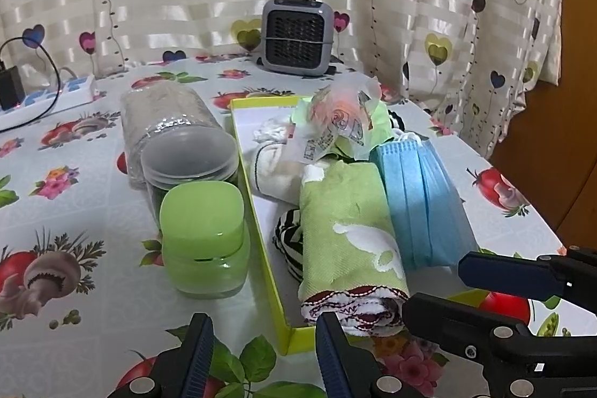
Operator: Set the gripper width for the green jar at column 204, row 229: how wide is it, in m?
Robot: Something like 0.047 m.
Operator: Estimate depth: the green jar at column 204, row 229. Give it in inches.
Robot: Maybe 6.7 in.
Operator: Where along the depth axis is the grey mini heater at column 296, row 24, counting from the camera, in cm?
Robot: 44.8 cm from the camera.
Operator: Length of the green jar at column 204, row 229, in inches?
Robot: Somewhere around 2.8 in.
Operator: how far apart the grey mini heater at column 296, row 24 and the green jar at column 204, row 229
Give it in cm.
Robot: Looks like 44.5 cm.
